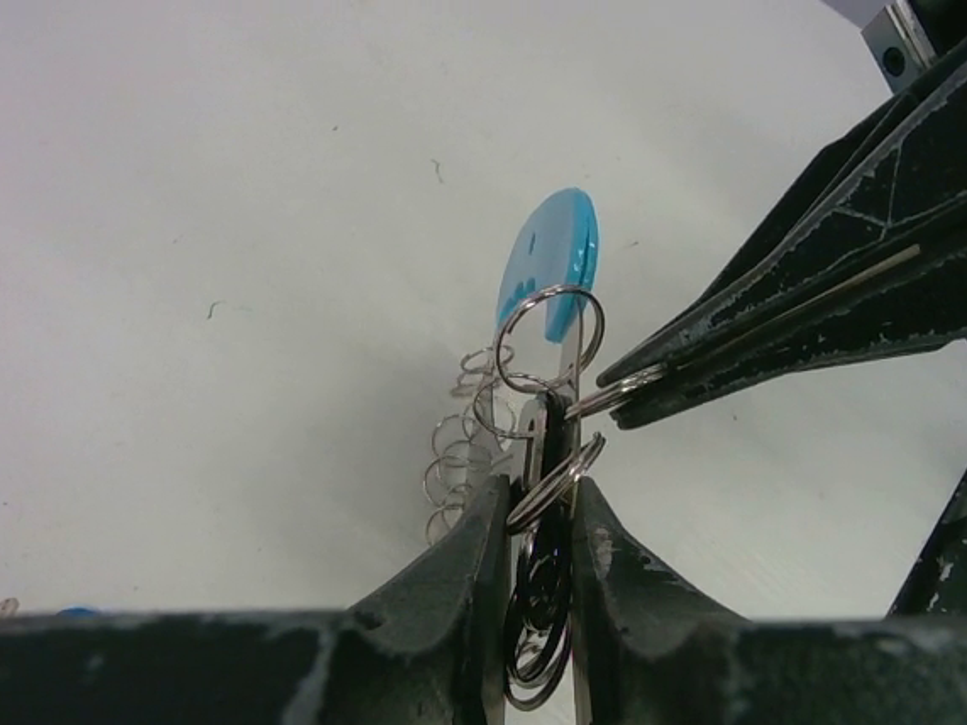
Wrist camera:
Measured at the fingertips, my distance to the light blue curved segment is 5.7 cm.
